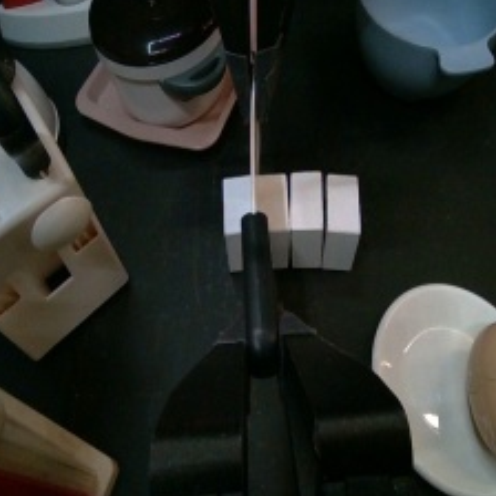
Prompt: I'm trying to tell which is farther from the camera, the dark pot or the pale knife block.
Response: The dark pot

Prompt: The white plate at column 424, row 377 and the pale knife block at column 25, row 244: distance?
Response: About 8.0 in

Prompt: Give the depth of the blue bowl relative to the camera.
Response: About 11.8 in

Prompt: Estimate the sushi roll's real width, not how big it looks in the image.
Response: About 0.7 in

